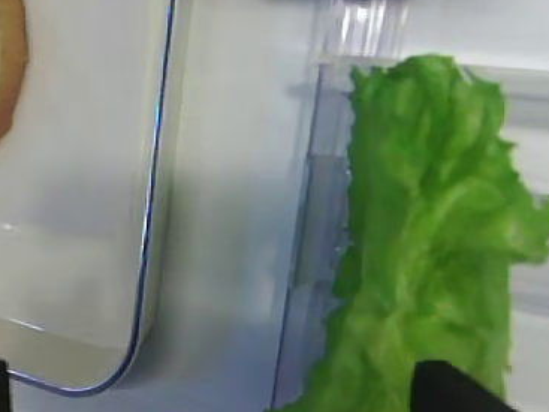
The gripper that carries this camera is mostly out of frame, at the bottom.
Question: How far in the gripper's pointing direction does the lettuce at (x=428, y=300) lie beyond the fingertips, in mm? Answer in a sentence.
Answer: Ignoring sideways offset, the lettuce at (x=428, y=300) is ahead of the fingertips along the approach axis by 28 mm.

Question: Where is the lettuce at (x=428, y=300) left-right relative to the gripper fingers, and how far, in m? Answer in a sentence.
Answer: To line the gripper up with the lettuce at (x=428, y=300), it needs to move 0.043 m right.

